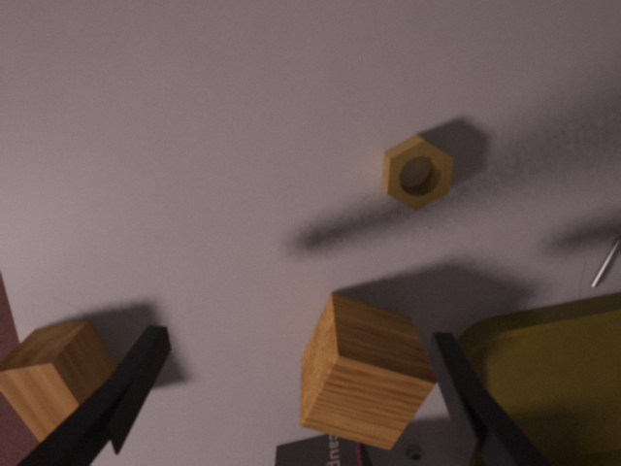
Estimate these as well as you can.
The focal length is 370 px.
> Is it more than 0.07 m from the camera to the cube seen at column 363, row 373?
yes
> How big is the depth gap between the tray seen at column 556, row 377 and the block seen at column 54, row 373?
0.041 m
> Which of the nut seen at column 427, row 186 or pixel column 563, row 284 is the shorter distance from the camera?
the nut seen at column 427, row 186
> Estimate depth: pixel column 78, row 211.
0.170 m
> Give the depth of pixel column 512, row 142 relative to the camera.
0.158 m
